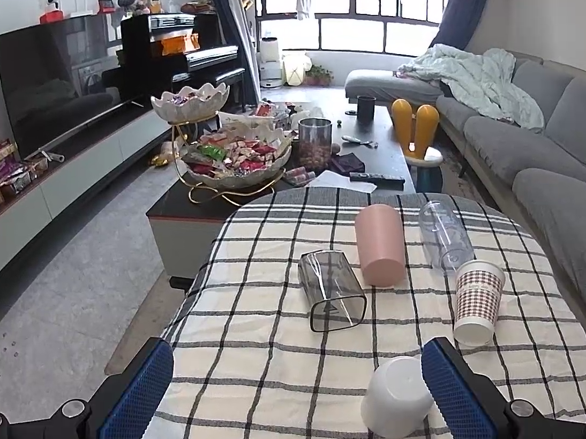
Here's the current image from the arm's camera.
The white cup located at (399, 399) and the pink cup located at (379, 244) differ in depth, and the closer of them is the white cup.
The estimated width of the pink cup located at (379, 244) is 66 millimetres.
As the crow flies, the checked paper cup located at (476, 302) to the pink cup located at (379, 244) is 151 millimetres.
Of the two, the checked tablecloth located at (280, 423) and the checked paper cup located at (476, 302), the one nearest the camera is the checked tablecloth.
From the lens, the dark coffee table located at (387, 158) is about 1049 millimetres away.
